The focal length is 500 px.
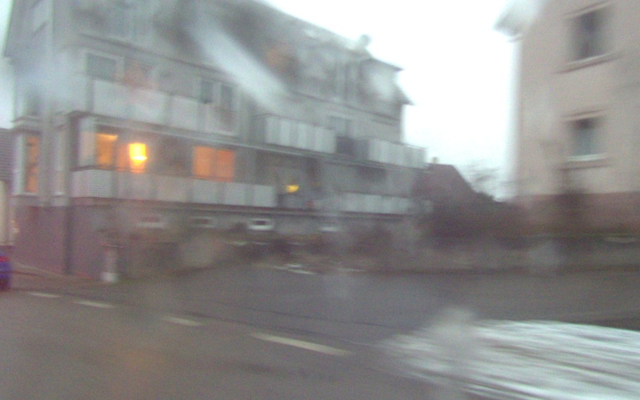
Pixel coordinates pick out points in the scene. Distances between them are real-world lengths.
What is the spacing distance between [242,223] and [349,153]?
9.00 meters

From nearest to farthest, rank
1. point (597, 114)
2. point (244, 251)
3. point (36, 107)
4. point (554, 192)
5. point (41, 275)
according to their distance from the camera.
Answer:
1. point (597, 114)
2. point (554, 192)
3. point (244, 251)
4. point (41, 275)
5. point (36, 107)

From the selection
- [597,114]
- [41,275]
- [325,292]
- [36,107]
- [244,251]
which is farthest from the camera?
[36,107]

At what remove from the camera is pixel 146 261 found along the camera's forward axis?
1536 centimetres

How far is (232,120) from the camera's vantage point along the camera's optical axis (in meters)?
23.2

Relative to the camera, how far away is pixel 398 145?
28.3 meters

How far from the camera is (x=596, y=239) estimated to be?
9772mm

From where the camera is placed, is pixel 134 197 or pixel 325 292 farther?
pixel 134 197

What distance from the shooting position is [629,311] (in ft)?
20.0

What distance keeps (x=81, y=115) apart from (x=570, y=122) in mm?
15643

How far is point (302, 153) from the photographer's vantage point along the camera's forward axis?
22624 mm

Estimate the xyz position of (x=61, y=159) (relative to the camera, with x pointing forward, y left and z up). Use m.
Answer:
(19.57, 9.44, 1.42)

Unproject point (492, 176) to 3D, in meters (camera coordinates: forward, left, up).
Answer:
(11.15, -3.96, 0.53)

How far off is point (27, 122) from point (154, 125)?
18.6ft

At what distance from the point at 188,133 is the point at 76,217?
491cm

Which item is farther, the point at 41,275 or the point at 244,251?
the point at 41,275

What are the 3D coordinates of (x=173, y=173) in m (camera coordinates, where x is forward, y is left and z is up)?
(21.13, 5.91, 1.02)

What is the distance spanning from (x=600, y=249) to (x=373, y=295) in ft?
15.7

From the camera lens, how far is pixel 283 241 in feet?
59.9

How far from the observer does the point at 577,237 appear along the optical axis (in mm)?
9966

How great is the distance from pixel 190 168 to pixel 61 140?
4.80 m

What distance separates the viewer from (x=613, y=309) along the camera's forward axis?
6.41 metres

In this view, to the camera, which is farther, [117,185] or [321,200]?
[321,200]
